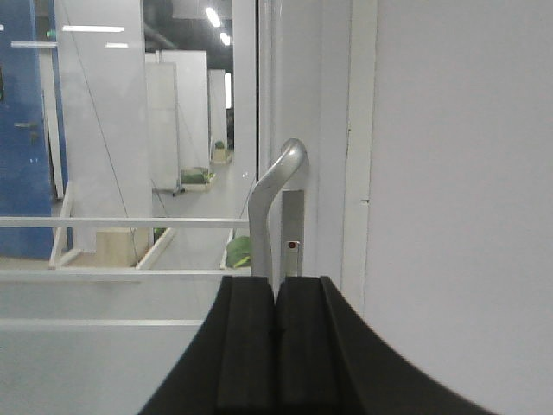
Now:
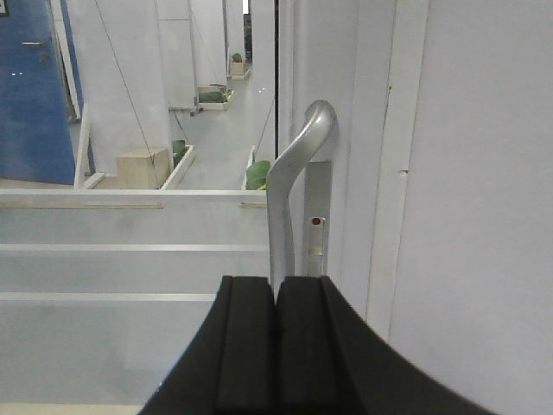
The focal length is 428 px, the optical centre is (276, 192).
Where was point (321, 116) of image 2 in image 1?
[294, 149]
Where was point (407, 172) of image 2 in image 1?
[368, 201]
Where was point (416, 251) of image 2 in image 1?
[380, 274]
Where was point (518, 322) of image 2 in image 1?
[475, 341]
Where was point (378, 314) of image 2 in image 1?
hidden
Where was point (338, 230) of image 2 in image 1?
[311, 254]
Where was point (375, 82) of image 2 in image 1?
[337, 125]
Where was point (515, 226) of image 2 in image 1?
[461, 247]
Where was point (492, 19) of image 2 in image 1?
[425, 78]
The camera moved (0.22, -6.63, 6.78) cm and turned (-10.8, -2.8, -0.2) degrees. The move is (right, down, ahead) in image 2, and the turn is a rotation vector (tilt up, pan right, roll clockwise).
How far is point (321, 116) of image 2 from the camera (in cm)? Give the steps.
Match in image 1: (294, 149)
Lens distortion: small
Corrected for the turn = (294, 149) rotated by (10.8, 2.8, 0.2) degrees = (316, 65)
Parallax in y = 65 - 116 = -51 px
Pixels from centre = 65 - 192 = -127 px
Depth = (focal length * move down - pixels from centre * move ahead) / parallax = (428 * (-6.63) - (-127) * 6.78) / (-51) = (-2837.64 - (-861.06)) / (-51) = -1976.58 / (-51) = 38.8 cm
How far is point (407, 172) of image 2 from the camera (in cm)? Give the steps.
Match in image 1: (368, 201)
Lens distortion: small
Corrected for the turn = (368, 201) rotated by (10.8, 2.8, 0.2) degrees = (392, 120)
Parallax in y = 120 - 172 = -52 px
Pixels from centre = 120 - 192 = -72 px
Depth = (focal length * move down - pixels from centre * move ahead) / parallax = (428 * (-6.63) - (-72) * 6.78) / (-52) = (-2837.64 - (-488.16)) / (-52) = -2349.48 / (-52) = 45.2 cm
